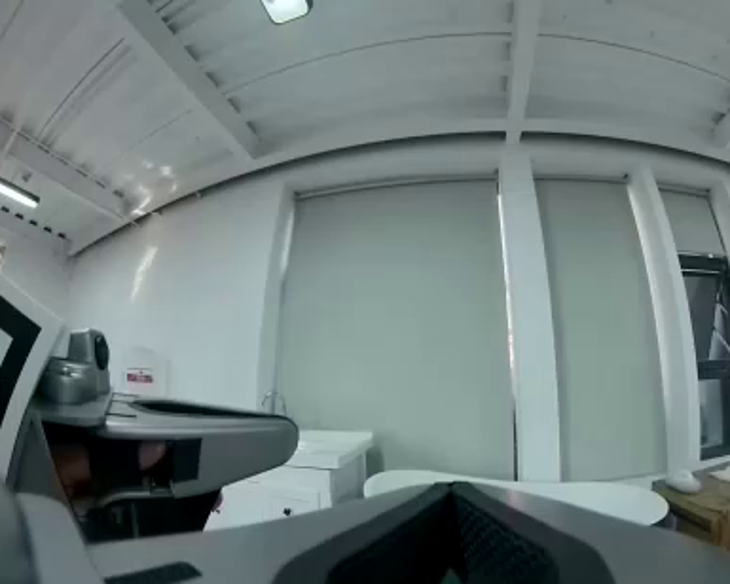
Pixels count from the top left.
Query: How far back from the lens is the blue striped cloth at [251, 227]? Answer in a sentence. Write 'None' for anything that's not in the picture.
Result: None
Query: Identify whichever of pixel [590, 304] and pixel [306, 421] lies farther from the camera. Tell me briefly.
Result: Probably pixel [306, 421].
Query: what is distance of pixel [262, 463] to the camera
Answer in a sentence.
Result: Its depth is about 0.14 m.
